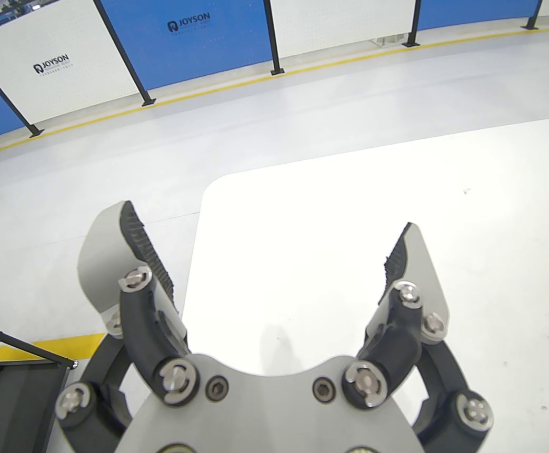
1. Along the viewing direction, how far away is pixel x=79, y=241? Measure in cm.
140.8
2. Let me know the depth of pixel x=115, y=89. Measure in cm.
240.1
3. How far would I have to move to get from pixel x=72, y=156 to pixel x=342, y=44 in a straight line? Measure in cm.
272.6
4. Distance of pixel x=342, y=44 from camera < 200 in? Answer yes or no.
Yes
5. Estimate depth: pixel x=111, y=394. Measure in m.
0.073
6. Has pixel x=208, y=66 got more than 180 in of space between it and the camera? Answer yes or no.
No
